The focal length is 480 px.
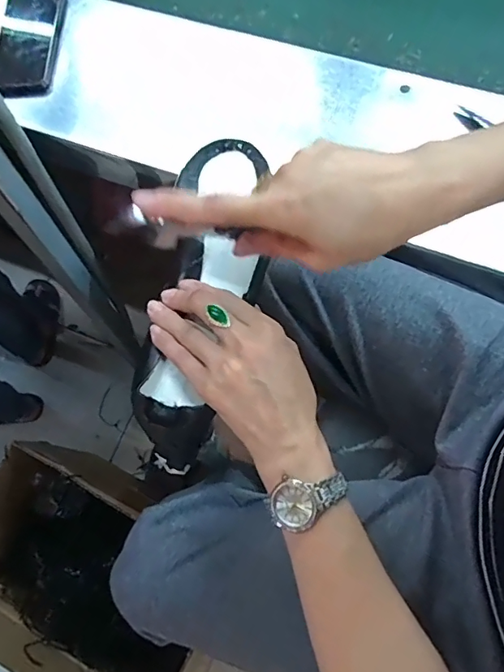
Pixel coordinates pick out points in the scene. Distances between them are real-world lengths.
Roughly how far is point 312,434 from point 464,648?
9.83 inches

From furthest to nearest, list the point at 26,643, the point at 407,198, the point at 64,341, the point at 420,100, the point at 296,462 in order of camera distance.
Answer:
1. the point at 64,341
2. the point at 26,643
3. the point at 420,100
4. the point at 296,462
5. the point at 407,198

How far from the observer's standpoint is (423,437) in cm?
50.9

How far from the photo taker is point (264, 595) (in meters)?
0.441

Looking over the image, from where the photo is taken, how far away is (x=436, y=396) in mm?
493

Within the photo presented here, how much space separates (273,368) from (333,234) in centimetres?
9.2

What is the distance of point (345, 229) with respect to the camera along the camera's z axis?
26.8 cm

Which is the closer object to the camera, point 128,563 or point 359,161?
point 359,161

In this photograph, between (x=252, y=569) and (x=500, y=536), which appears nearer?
(x=500, y=536)

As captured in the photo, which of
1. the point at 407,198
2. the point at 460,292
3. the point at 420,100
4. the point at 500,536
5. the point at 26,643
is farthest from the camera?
the point at 26,643

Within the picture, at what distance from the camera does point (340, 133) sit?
1.919 feet

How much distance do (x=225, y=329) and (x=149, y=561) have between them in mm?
279

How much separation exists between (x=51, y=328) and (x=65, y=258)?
709 mm

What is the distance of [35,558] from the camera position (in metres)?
0.909

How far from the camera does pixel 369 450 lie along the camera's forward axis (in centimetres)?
54.8

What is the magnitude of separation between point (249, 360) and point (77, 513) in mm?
834

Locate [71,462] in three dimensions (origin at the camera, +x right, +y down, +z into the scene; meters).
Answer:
(-0.342, 0.238, 0.890)

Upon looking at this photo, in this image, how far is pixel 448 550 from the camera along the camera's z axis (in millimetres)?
437

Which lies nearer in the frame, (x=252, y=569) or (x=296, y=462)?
(x=296, y=462)

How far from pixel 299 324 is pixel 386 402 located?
0.400 ft

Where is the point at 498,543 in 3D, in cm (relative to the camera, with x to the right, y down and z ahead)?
(19.1, 16.1, 38.4)

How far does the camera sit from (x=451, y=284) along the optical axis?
512 millimetres

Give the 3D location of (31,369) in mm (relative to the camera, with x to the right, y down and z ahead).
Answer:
(-601, 91, 1273)
